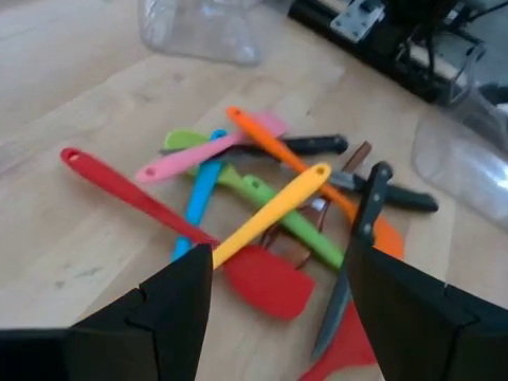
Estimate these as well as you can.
Operator: What lateral correction lines the TCP up with the yellow spatula (cm)? Answer in JSON. Use signs: + is right.
Robot: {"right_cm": 3.4}
Operator: how much further does the gripper need to advance to be level with the red spoon at pixel x=274, y=287
[cm] Answer in JSON.
Robot: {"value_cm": 10.7}
Operator: In this camera frame, is the red spoon at pixel x=274, y=287 above or below where the gripper is pointing, i.e. should it move up or down? Answer in JSON.
Robot: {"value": "down"}
Operator: What forward advance puts the fingertips level with the yellow spatula (cm)? Answer in JSON.
Robot: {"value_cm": 14.7}
